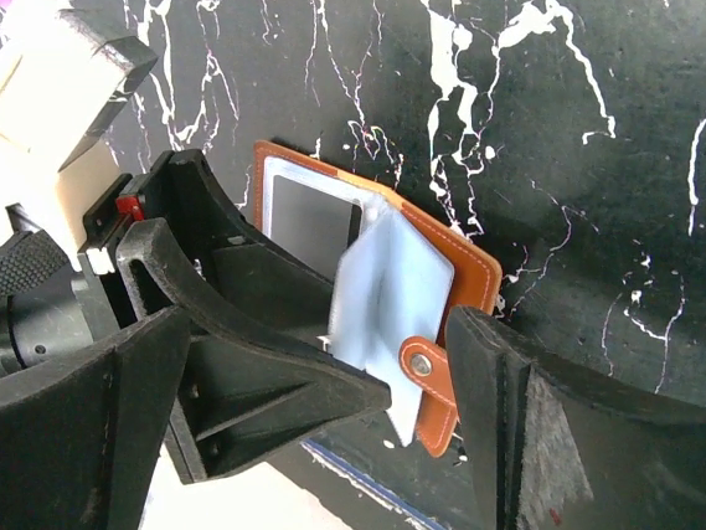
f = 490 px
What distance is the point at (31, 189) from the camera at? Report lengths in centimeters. Maybe 14.2 cm.
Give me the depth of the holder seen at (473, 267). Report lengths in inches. The depth is 7.5 in.
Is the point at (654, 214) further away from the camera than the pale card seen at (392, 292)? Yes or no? No
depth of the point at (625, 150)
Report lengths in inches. It's roughly 6.2 in from the lens.
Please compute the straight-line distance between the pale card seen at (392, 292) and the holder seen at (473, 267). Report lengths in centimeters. I'd say 3.6 cm.
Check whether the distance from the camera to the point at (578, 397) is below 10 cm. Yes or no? Yes
